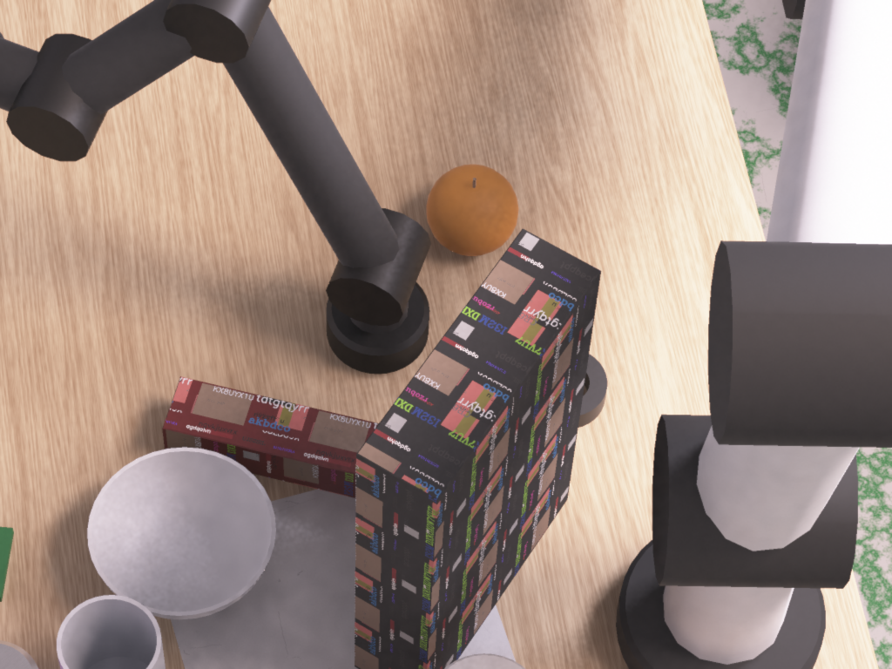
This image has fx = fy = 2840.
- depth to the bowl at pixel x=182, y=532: 2.01 m.
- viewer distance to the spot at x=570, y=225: 2.16 m.
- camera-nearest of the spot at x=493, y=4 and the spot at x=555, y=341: The spot at x=555, y=341.
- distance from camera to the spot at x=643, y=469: 2.06 m.
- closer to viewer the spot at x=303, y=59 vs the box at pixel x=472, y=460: The box at pixel x=472, y=460.
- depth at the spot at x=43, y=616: 1.98 m.
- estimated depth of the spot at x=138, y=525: 2.01 m.
